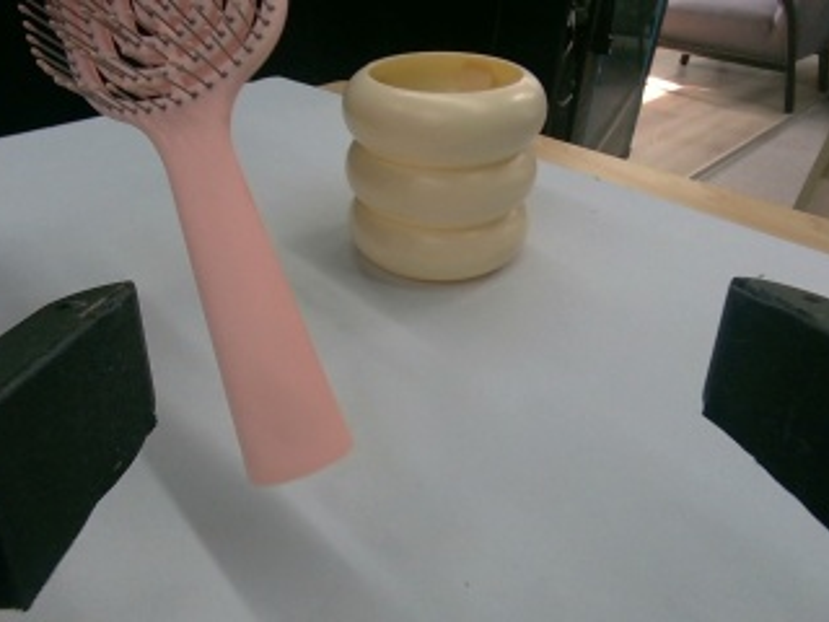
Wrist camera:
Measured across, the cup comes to 10 centimetres.
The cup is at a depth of 26 centimetres.
